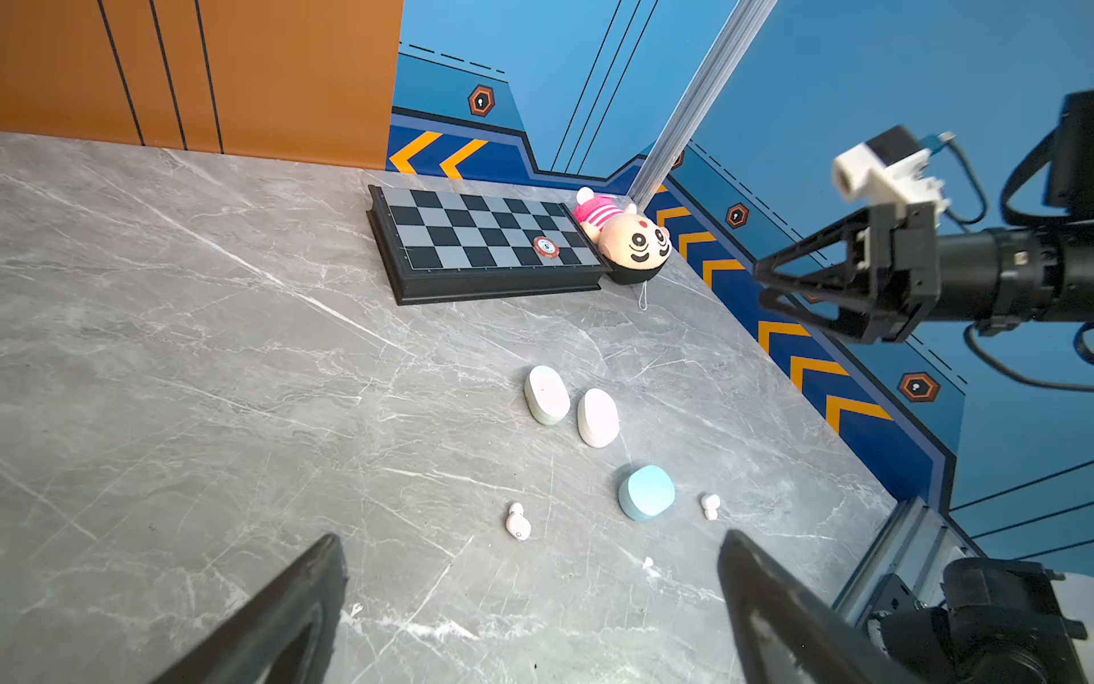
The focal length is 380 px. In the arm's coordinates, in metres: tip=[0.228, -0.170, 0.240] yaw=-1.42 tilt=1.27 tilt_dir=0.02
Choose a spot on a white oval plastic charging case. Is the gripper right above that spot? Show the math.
White oval plastic charging case: pixel (545, 390)
Spot straight below the gripper: (391, 669)
Error right in the image ≈ 0.100 m
Error up in the image ≈ 0.213 m
Image right, in the arm's axes = (cos(yaw), sin(yaw)) = (cos(-1.42), sin(-1.42)) = (0.150, -0.989)
Image up, in the arm's axes = (-sin(yaw), cos(yaw)) = (0.989, 0.150)
Move = error right × image right + error up × image up = 0.100 × (0.150, -0.989) + 0.213 × (0.989, 0.150) = (0.226, -0.067) m
Target = tip + move = (0.228, -0.170) + (0.226, -0.067) = (0.454, -0.237) m
Length of the move = √(0.226² + (-0.067)²) = 0.236 m
Lined up (within 0.02 m)? 0.236 ≥ 0.02, so no
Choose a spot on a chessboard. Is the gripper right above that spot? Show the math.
Chessboard: pixel (461, 245)
Spot straight below the gripper: (391, 669)
Error right in the image ≈ -0.013 m, after correcting for the viewing angle (in raw pixels, the point is right of the landing spot)
Error up in the image ≈ 0.379 m
Image right, in the arm's axes = (cos(yaw), sin(yaw)) = (cos(-1.42), sin(-1.42)) = (0.150, -0.989)
Image up, in the arm's axes = (-sin(yaw), cos(yaw)) = (0.989, 0.150)
Move = error right × image right + error up × image up = -0.013 × (0.150, -0.989) + 0.379 × (0.989, 0.150) = (0.373, 0.070) m
Target = tip + move = (0.228, -0.170) + (0.373, 0.070) = (0.601, -0.100) m
Length of the move = √(0.373² + 0.070²) = 0.380 m
Lined up (within 0.02 m)? 0.380 ≥ 0.02, so no
